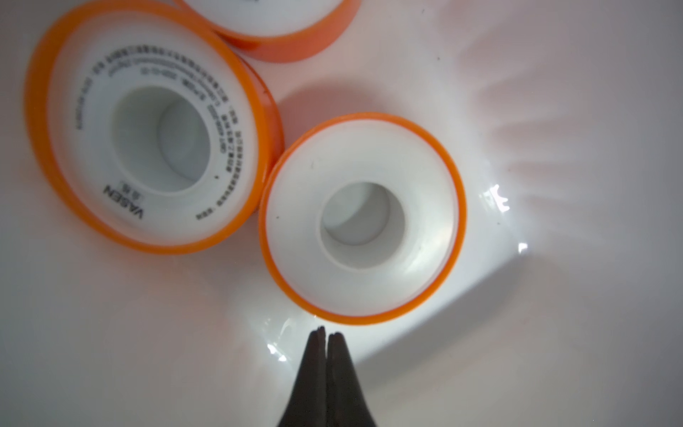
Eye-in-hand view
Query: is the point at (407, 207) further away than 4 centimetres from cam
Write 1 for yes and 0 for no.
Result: 1
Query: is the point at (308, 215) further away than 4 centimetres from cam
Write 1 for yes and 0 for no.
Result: 1
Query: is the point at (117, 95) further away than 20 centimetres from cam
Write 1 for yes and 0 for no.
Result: 0
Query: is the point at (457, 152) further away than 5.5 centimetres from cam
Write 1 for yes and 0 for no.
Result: 1
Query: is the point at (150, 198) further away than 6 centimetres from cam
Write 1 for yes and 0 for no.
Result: 1
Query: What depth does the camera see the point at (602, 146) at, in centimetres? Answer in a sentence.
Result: Relative to the camera, the point at (602, 146) sits at a depth of 6.6 centimetres.
